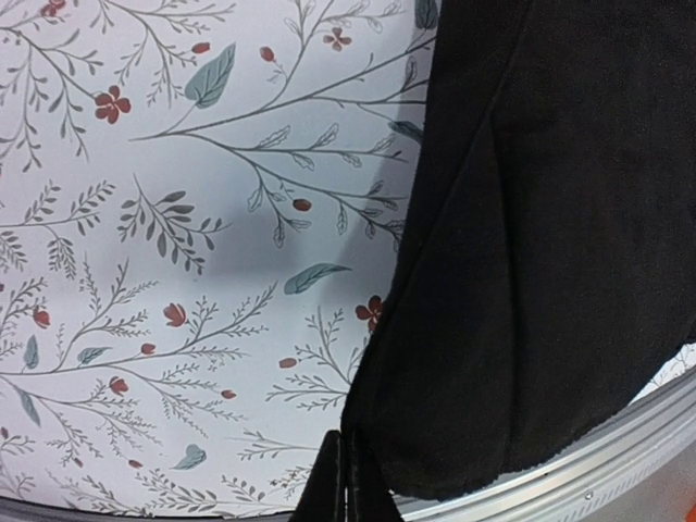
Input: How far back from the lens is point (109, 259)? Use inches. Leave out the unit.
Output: 6.0
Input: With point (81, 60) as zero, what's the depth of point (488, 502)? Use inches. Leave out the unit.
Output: 3.9
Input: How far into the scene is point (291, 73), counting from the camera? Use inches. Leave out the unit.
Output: 6.0
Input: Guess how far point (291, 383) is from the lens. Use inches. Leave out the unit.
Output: 7.1
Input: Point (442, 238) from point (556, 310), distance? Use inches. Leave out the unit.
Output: 3.6
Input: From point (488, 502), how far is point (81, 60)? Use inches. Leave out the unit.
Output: 15.3
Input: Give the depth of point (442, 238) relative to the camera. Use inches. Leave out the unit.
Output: 6.6
